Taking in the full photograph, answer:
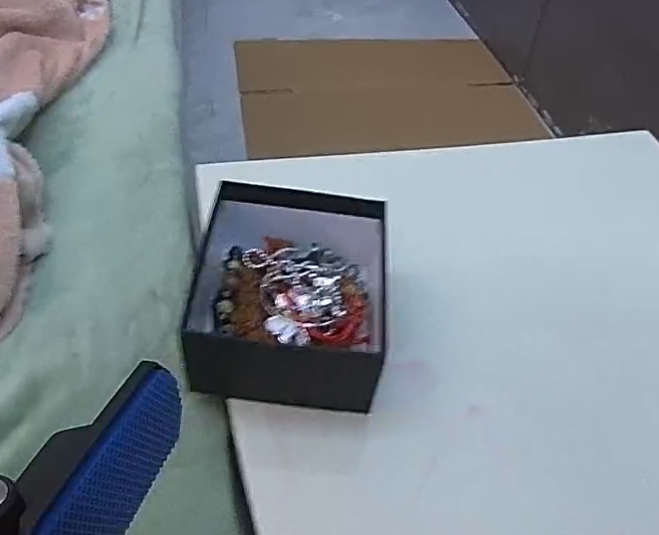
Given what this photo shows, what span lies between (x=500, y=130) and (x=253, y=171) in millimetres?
974

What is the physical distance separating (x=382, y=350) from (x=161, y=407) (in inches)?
8.00

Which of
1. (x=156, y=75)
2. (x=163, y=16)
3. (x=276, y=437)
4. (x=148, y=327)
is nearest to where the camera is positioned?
(x=276, y=437)

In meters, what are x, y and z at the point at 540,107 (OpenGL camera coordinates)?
(0.500, 0.380, -1.367)

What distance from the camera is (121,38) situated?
612 millimetres

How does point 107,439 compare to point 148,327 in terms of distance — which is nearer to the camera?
point 107,439

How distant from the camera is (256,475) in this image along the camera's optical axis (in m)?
0.314

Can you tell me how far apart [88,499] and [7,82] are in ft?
1.572

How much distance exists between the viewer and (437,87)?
141.4cm

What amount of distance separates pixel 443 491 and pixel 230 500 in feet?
0.375

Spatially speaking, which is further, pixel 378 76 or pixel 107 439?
pixel 378 76

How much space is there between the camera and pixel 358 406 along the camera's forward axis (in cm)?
34.0

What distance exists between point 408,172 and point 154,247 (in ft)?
0.695

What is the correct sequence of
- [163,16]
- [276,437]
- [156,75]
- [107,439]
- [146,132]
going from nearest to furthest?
1. [107,439]
2. [276,437]
3. [146,132]
4. [156,75]
5. [163,16]

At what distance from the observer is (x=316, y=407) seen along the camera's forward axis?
0.343m

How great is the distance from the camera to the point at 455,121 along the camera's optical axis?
51.95 inches

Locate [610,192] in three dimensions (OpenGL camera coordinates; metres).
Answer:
(0.246, 0.063, -0.495)

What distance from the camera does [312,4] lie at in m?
1.670

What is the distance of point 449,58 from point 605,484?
1393 mm

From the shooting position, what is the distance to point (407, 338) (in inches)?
15.13

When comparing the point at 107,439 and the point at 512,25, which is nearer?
the point at 107,439

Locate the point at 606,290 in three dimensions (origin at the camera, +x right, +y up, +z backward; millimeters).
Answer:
(203, -21, -420)

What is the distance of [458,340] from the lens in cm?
38.5
